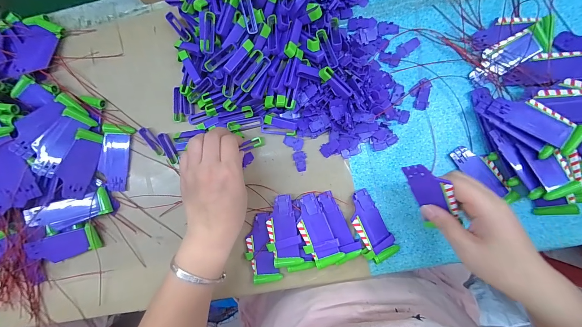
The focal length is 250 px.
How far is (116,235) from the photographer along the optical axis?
1.168 ft

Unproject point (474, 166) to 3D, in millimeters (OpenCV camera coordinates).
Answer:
(230, 3, 318)

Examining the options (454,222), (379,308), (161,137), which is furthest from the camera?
(161,137)

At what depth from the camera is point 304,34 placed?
11.96 inches

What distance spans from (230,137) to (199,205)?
8.3 cm

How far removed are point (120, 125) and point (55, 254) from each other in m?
0.204

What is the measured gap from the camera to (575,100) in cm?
27.3

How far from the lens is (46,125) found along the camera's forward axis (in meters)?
0.322

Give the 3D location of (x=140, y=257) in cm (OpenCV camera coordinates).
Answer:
(-21.1, 13.2, 35.6)

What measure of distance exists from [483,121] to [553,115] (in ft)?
0.205

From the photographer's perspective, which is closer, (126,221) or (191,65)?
(191,65)

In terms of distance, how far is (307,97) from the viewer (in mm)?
317

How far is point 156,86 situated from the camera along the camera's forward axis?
35.3cm

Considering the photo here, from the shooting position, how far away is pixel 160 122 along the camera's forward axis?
0.353m

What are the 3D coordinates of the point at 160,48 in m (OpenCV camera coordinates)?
(-0.182, -0.161, 0.353)

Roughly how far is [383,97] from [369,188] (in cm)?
11.7

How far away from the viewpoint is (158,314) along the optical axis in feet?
0.864

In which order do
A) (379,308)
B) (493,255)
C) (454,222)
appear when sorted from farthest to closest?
(379,308) > (454,222) > (493,255)

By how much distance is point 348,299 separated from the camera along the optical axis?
318mm

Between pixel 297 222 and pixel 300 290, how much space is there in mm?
104

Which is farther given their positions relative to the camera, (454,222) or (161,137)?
(161,137)

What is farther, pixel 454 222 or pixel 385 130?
pixel 385 130

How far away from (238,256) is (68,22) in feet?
1.352
